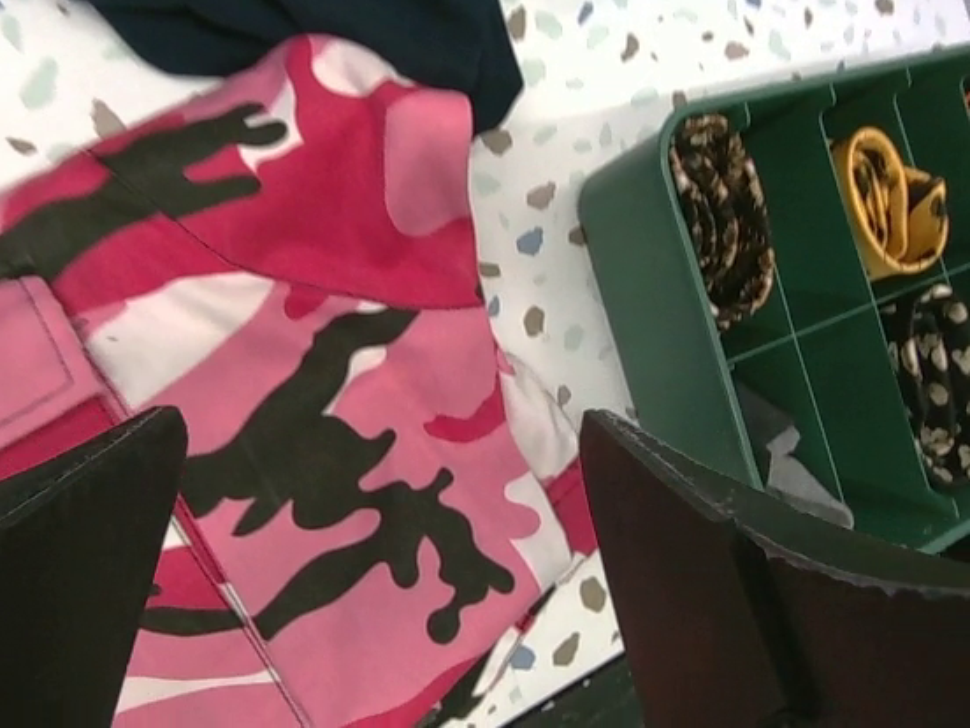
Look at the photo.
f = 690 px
Operator: Mirror this picture across its horizontal midline: is the green compartment tray located at (819, 350) now right or left of centre?
Robot: right
Operator: Which side of the green compartment tray located at (819, 350) do I nudge, right or left, so it ends up farther from the middle of the image?
Robot: left
